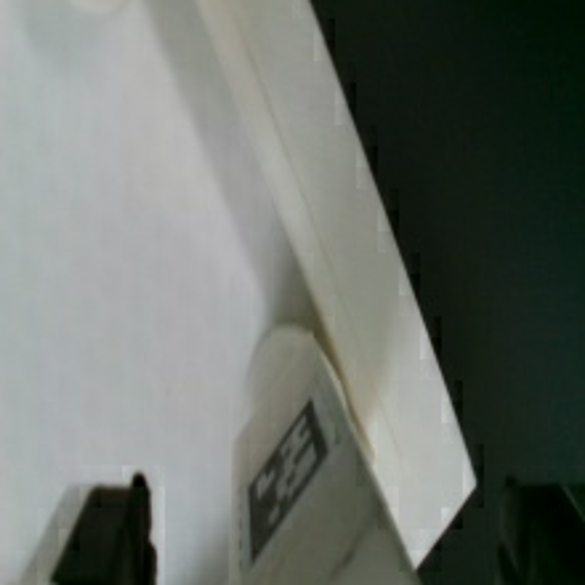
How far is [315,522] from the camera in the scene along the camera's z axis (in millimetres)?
81

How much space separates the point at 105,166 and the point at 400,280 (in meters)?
0.103

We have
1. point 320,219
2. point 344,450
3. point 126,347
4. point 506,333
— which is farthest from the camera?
point 506,333

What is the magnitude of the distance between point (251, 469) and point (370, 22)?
0.104 meters

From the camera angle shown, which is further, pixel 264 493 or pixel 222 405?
pixel 222 405

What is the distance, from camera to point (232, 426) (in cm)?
15.8

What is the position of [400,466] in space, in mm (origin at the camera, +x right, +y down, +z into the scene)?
(36, 33, 140)

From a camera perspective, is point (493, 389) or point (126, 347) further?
point (493, 389)

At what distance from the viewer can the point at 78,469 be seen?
152 mm

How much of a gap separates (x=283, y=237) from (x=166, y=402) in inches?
2.15

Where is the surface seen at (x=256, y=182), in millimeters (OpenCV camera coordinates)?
(-13, -23, 153)

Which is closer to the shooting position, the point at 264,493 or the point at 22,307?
the point at 264,493

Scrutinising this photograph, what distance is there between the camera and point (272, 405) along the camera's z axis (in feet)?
0.386

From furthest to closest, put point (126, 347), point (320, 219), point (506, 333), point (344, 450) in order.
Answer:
point (506, 333) → point (126, 347) → point (320, 219) → point (344, 450)

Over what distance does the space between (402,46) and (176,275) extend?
0.097m

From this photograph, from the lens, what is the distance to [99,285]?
14.9cm

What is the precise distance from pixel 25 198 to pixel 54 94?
0.073ft

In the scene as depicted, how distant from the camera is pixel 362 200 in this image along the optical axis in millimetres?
132

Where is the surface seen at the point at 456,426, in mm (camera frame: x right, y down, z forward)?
(55, 26, 142)

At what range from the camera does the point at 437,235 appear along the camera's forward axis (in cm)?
16.6

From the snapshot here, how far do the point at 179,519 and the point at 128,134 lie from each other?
0.265 feet

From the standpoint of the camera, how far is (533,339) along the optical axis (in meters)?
0.174

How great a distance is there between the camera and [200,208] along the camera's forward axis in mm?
151
